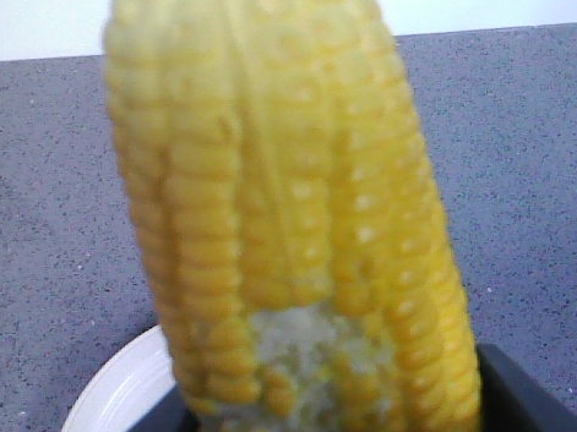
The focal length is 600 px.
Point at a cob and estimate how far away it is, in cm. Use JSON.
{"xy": [289, 217], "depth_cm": 7.9}
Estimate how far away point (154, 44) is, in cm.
7.5
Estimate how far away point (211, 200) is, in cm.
7.8
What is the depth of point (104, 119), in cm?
50.1
